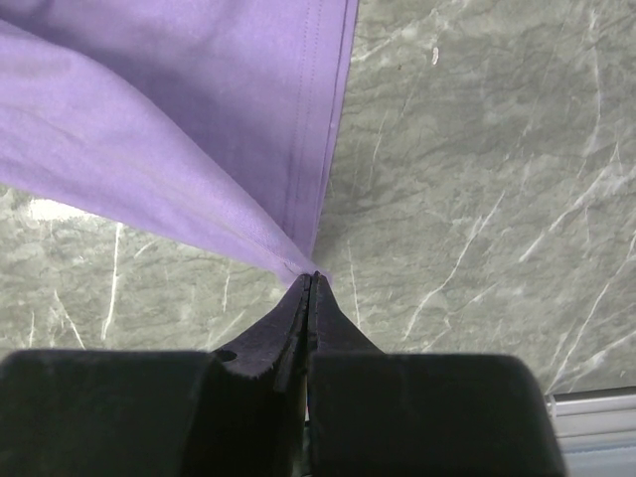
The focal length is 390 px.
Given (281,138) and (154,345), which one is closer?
(281,138)

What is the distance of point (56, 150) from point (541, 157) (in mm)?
300

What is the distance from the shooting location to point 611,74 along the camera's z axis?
0.233m

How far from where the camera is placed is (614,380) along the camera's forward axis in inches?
13.33

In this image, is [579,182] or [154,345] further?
[154,345]

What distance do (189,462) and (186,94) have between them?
0.744 feet

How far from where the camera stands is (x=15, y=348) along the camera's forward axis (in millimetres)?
286

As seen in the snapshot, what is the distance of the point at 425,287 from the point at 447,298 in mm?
20

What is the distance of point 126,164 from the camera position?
23.0cm

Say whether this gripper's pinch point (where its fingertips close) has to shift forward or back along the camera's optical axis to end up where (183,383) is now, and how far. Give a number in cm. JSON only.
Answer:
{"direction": "back", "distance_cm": 11.7}

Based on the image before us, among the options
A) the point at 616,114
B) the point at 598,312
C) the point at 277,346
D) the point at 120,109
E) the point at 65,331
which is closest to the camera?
the point at 277,346

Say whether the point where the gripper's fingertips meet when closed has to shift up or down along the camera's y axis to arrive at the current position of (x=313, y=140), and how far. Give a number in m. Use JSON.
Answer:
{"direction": "up", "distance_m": 0.077}

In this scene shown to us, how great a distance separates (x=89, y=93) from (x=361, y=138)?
153 mm

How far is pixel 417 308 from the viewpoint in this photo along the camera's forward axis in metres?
0.293

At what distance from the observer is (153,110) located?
210mm

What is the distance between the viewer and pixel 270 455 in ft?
0.207

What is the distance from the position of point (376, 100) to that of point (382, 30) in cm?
3.8

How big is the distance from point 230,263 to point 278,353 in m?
0.200

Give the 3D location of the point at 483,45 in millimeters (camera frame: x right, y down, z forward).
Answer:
(90, -110, 222)

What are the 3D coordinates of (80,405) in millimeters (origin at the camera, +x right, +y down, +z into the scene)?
(-20, 14, 31)

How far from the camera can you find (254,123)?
0.231m

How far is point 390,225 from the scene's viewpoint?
264 mm

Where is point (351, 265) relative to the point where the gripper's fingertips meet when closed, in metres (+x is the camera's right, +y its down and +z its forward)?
(0.023, 0.002, 0.125)

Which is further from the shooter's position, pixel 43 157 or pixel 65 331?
pixel 65 331

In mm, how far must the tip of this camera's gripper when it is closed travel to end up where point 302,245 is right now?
117

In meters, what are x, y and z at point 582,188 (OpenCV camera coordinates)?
(0.174, -0.033, 0.262)

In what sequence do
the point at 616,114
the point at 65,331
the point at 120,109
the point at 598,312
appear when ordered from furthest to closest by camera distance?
the point at 598,312 → the point at 65,331 → the point at 616,114 → the point at 120,109
